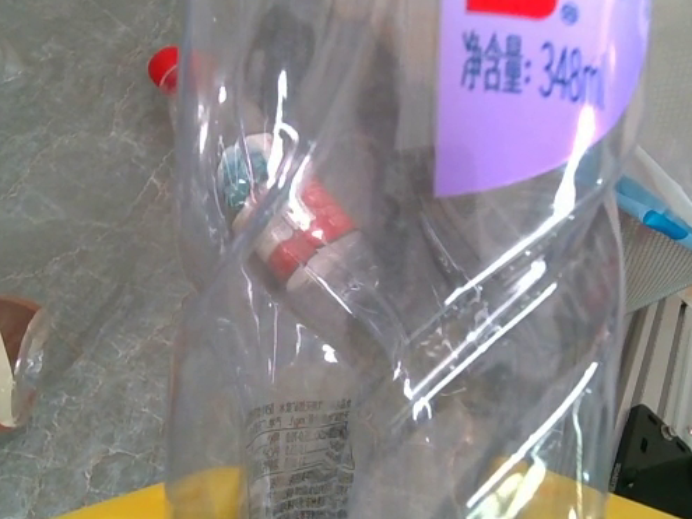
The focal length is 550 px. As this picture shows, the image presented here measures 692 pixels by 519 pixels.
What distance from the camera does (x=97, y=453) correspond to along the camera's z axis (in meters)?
0.275

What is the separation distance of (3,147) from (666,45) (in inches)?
15.51

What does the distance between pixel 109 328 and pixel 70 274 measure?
1.56 inches

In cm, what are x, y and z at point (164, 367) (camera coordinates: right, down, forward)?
(-10.5, 6.2, 31.6)

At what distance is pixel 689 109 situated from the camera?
0.307 meters

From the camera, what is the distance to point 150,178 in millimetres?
385

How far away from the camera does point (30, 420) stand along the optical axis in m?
0.269

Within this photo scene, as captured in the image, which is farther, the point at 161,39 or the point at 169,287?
the point at 161,39

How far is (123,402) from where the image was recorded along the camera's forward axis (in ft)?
0.967

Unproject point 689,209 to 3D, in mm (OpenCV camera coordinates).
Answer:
(197, -29, 312)

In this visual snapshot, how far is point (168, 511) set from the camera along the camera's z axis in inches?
2.81

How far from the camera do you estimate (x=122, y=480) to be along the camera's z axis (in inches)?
10.75

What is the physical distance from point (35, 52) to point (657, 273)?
0.476 meters

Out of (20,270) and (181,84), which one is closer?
(20,270)

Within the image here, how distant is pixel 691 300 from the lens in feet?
2.106

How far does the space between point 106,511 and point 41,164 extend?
33.7cm

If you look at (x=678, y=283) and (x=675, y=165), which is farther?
(x=678, y=283)
